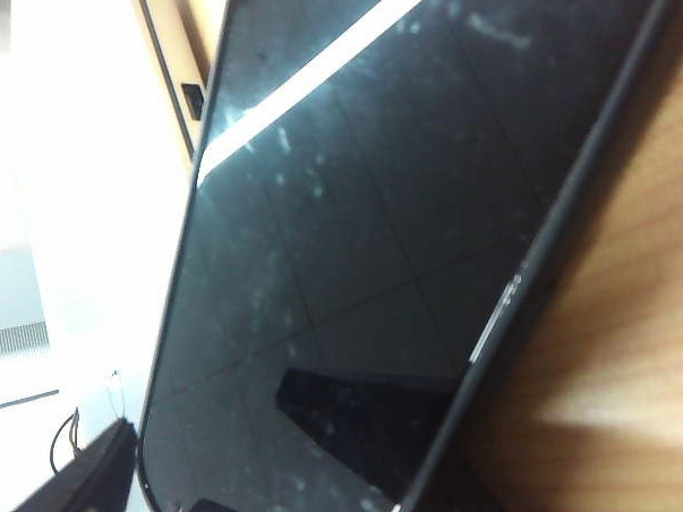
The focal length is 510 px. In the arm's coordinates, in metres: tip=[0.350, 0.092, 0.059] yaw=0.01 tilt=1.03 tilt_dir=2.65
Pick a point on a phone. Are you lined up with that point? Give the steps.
Phone: at (409, 124)
Going straight down, the gripper lands at: (278, 439)
Error right in the image ≈ 0.024 m
Error up in the image ≈ 0.056 m
Image right, in the arm's axes = (cos(yaw), sin(yaw)) = (cos(0.01), sin(0.01)) = (1.000, 0.010)
Image up, in the arm's axes = (-sin(yaw), cos(yaw)) = (-0.010, 1.000)
Move = error right * image right + error up * image up = 0.024 * (1.000, 0.010) + 0.056 * (-0.010, 1.000) = (0.023, 0.056) m
Goal = tip + move = (0.350, 0.092) + (0.023, 0.056) = (0.373, 0.148) m
Length of the move = sqrt(0.023^2 + 0.056^2) = 0.061 m
Lined up (within 0.02 m)? 0.061 >= 0.02, so no
